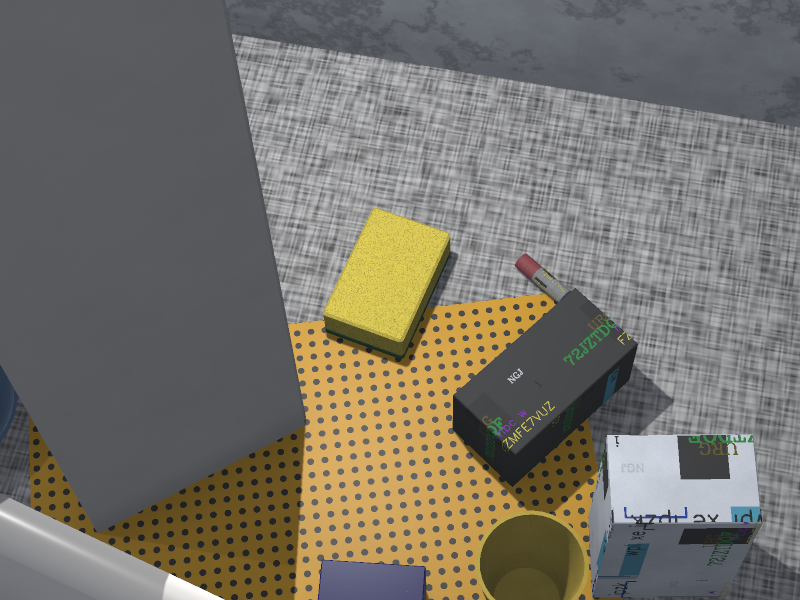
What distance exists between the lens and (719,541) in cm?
110.6

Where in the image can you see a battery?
[542, 277]

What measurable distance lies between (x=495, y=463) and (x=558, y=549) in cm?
9.9

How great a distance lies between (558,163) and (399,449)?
0.965 feet

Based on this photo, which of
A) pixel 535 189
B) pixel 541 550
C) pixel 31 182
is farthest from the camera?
pixel 535 189

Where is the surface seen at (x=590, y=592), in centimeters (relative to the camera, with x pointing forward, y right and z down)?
(122.5, 14.2, 21.9)

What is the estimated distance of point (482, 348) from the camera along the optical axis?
131.8 centimetres

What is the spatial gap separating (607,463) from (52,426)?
370mm

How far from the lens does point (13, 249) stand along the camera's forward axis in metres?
0.889

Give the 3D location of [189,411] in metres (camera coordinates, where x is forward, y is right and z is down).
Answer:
(1.164, -0.150, 0.079)

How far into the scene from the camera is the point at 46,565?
2.196 ft

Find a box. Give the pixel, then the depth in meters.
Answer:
[673,514], 1.076 meters

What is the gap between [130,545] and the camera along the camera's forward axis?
4.102ft

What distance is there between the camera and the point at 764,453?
1273mm

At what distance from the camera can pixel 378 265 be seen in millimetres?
1316

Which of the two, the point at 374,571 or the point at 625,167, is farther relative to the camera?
the point at 625,167

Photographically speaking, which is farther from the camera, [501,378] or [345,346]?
[345,346]

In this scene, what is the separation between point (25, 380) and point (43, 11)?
0.326m

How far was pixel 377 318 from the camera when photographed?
4.247 feet
